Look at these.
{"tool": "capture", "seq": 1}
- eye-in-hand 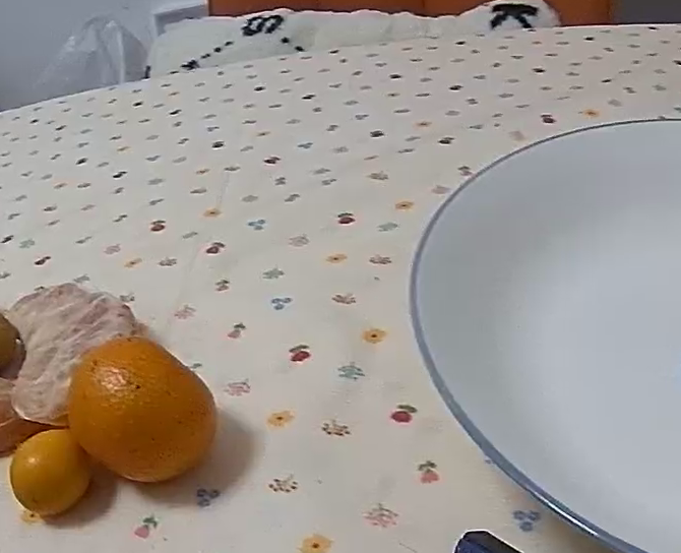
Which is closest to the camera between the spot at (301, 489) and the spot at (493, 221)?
spot at (301, 489)

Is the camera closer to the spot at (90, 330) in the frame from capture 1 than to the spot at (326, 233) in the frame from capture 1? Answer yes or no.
Yes.

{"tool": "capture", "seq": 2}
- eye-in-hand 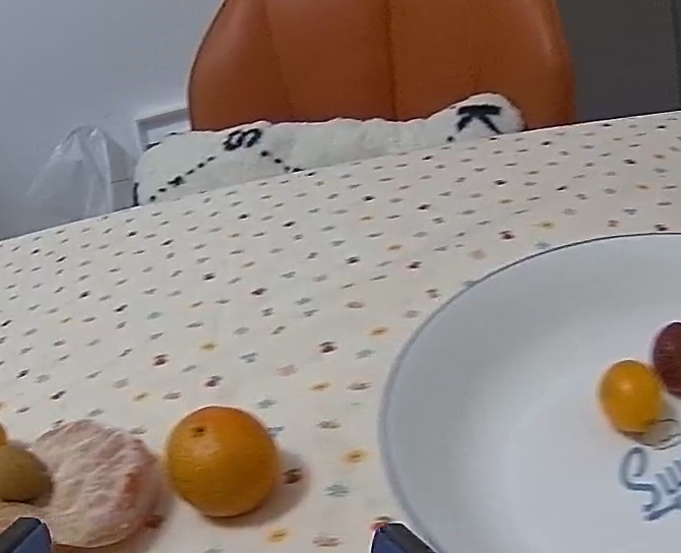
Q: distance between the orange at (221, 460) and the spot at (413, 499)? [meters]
0.078

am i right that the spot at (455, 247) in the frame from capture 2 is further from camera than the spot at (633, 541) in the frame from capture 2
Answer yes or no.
Yes.

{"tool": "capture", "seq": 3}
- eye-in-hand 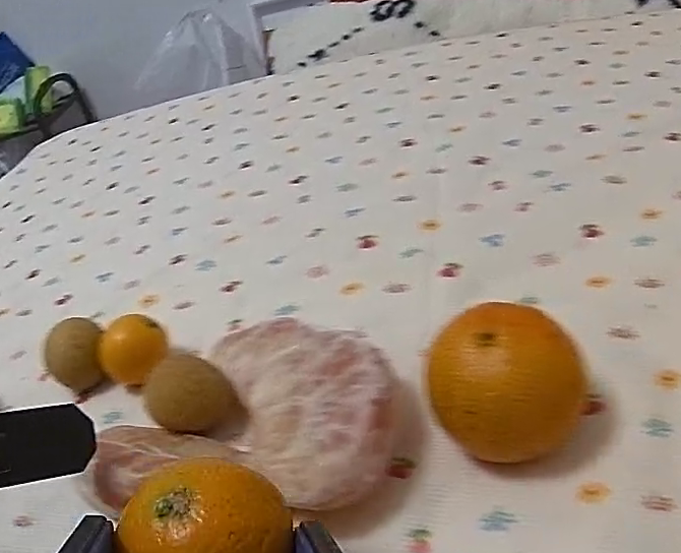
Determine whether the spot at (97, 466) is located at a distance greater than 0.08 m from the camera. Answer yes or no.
Yes.

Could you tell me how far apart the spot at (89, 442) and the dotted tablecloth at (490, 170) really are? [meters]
0.212

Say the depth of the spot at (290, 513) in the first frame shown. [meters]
0.195

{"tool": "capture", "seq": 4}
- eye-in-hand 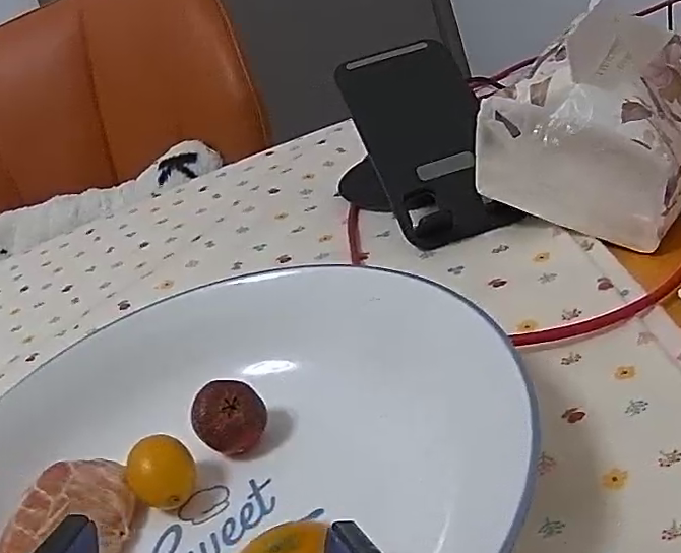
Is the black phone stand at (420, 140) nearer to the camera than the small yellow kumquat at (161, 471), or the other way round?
small yellow kumquat

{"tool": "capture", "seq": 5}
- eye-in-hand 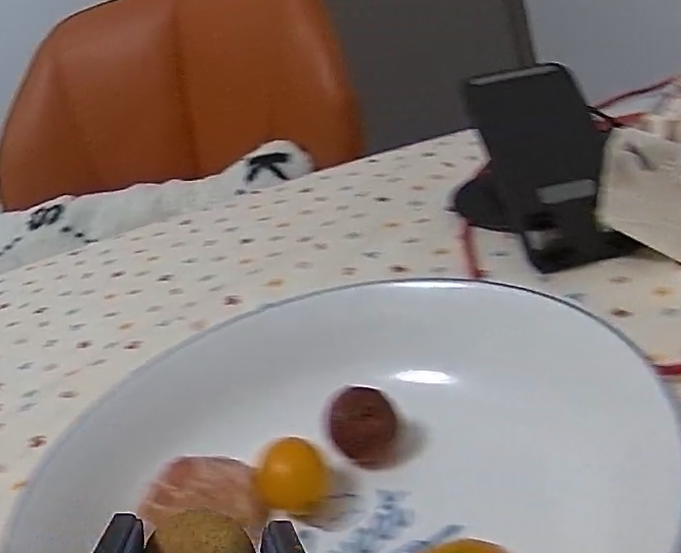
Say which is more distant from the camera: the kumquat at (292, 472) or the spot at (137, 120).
spot at (137, 120)

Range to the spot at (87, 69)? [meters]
0.850

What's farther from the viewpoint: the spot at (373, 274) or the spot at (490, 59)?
spot at (490, 59)

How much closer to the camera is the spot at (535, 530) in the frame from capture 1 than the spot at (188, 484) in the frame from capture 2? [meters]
0.079

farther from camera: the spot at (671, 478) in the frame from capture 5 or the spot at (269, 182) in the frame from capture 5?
spot at (269, 182) in the frame from capture 5

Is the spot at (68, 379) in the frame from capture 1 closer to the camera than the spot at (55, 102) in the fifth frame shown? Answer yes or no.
Yes.

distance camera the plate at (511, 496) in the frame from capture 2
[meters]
0.245

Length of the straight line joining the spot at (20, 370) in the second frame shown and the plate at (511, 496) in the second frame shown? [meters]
0.287

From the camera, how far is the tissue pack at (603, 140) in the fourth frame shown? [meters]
0.291

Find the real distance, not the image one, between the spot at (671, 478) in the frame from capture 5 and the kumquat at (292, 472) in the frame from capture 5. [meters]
0.116

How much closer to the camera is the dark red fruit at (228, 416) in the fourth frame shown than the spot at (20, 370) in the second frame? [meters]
0.152

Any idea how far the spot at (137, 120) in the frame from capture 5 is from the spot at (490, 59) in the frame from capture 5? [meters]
1.133

